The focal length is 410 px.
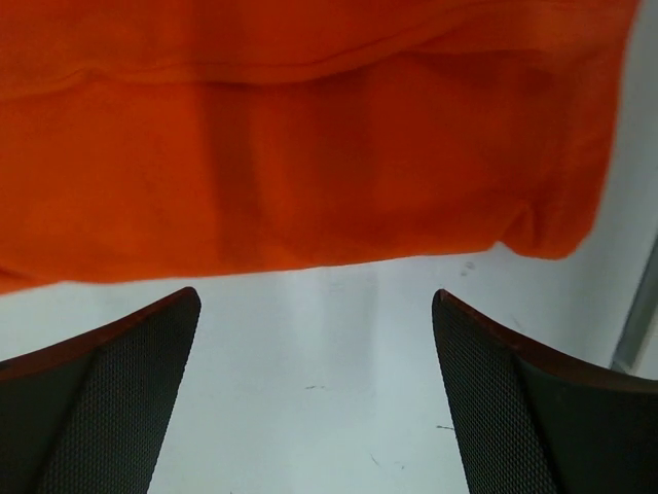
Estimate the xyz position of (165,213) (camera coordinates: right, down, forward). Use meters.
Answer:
(-0.080, -0.018, 0.197)

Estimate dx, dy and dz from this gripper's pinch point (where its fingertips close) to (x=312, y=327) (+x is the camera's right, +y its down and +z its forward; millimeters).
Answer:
(-3, 26, 78)

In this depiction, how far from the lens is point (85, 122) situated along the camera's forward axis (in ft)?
0.589

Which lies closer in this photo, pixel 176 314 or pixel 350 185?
pixel 176 314

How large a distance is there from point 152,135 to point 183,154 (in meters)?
0.016

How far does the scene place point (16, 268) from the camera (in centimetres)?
21.6

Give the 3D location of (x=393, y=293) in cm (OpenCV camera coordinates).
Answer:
(3.3, 2.2, 21.1)

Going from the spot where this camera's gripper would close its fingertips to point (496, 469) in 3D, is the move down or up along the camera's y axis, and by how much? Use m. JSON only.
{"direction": "down", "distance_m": 0.033}

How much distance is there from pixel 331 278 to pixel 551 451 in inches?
5.82

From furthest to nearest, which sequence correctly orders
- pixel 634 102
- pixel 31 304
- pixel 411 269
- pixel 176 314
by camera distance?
1. pixel 31 304
2. pixel 411 269
3. pixel 634 102
4. pixel 176 314

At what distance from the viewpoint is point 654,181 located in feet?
0.560

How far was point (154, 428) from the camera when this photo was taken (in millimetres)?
112

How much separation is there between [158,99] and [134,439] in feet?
0.440

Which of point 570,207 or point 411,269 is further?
point 411,269

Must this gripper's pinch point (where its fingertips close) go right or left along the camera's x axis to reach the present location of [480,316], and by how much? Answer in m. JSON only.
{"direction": "right", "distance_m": 0.049}

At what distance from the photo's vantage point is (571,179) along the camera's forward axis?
0.165 metres

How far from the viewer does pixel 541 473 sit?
0.240 ft

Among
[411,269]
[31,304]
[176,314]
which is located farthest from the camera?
[31,304]

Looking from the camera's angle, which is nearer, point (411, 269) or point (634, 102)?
point (634, 102)

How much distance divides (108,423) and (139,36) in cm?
14.4

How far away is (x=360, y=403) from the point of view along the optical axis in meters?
0.252

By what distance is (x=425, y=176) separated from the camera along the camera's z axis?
0.570 feet

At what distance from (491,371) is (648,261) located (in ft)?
0.487

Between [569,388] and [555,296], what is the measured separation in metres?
0.158

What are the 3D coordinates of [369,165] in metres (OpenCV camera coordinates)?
(0.018, -0.037, 0.175)

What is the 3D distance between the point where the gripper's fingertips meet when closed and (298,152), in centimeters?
6.6

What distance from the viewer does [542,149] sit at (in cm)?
16.4
